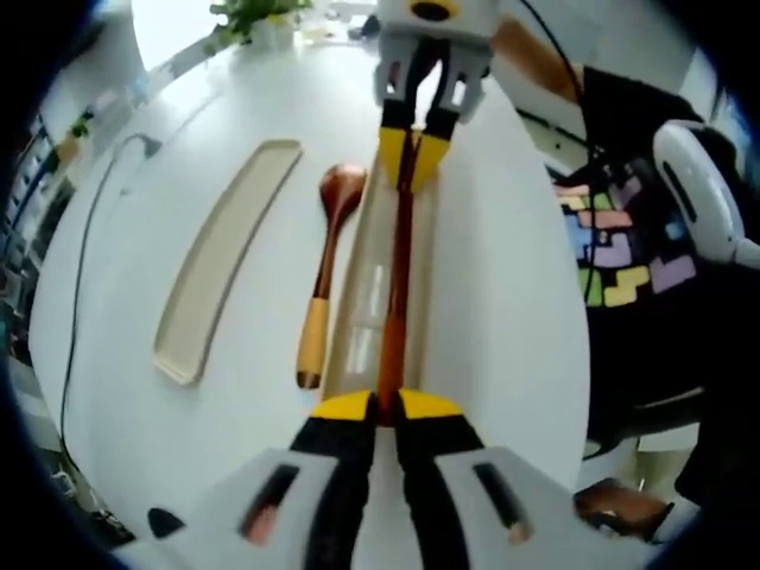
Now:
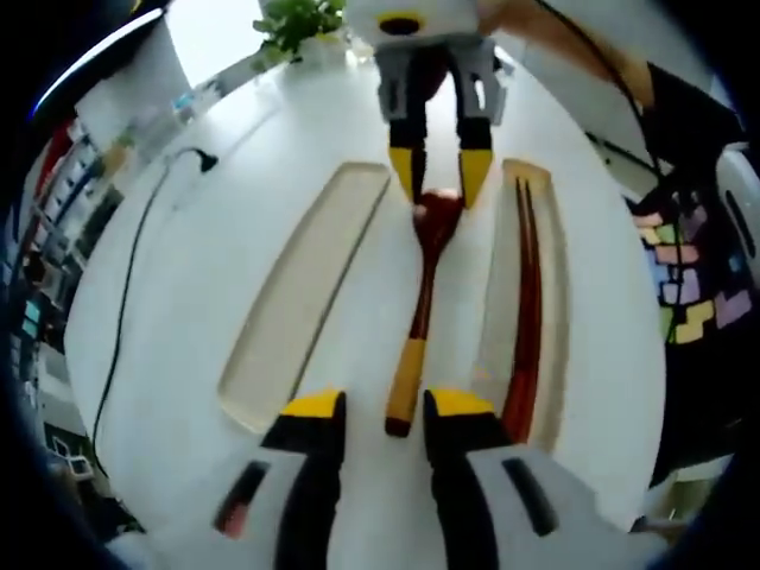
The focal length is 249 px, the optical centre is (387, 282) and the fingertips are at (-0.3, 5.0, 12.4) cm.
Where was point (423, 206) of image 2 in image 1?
[329, 176]
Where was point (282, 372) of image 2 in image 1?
[200, 327]
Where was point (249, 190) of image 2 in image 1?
[186, 171]
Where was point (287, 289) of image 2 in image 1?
[206, 256]
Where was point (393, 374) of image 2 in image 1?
[301, 330]
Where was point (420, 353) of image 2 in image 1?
[325, 312]
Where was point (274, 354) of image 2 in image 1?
[195, 311]
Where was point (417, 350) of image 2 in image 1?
[321, 309]
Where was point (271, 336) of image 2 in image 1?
[192, 297]
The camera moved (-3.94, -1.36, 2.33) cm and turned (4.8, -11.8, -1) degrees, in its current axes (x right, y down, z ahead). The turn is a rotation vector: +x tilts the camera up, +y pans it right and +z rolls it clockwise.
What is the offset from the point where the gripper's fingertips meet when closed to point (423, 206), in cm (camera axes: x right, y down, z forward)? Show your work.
In image 1: (329, 176)
Lens distortion: too large to triangulate
Estimated depth ≈ 17.8 cm
Right of the camera ≈ 2.6 cm
Down from the camera ≈ -5.7 cm
Offset = (right, down, depth) − fingertips = (2.6, -5.7, 17.8) − (-0.3, 5.0, 12.4) = (2.9, -10.7, 5.4) cm
Would closing now pinch that exact spot? no
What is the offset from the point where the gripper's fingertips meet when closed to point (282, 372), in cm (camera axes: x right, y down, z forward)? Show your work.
In image 1: (200, 327)
Lens distortion: noticeable, but triangulation still works here
With the camera's turn undone = (200, 327) rotated by (-4.8, 11.8, 1) degrees = (267, 340)
Disparity in y = 340 − 372 = -32 px
Pixels from centre = 340 − 282 = 58 px
Depth = (focal length × move down − pixels from centre × move ahead) ÷ disparity = (249 × (-1.36) − 58 × 2.33) ÷ (-32) = (-338.64 − 135.14) ÷ (-32) = -473.78 ÷ (-32) = 14.8 cm
Right of the camera ≈ -7.1 cm
Down from the camera ≈ 6.0 cm
Offset = (right, down, depth) − fingertips = (-7.1, 6.0, 14.8) − (-0.3, 5.0, 12.4) = (-6.8, 1.0, 2.4) cm
Would closing now pinch that exact spot? no
